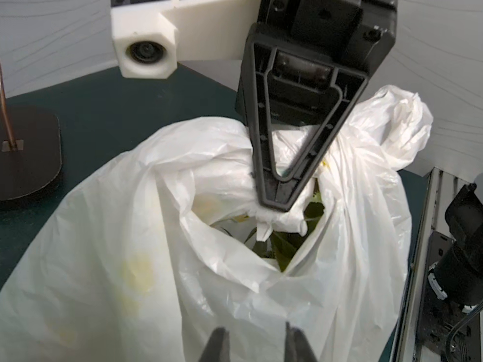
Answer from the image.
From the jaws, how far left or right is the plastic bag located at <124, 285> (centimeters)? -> Approximately 5.5 cm to the left.
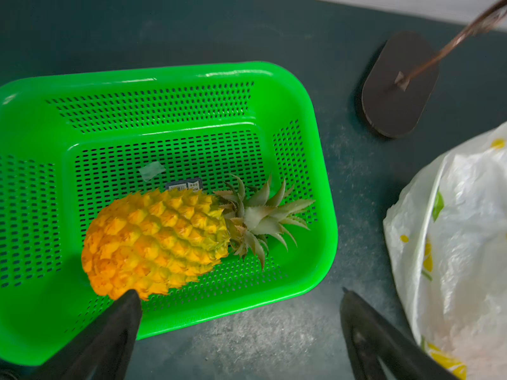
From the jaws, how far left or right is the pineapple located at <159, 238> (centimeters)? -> Approximately 7.8 cm to the left.
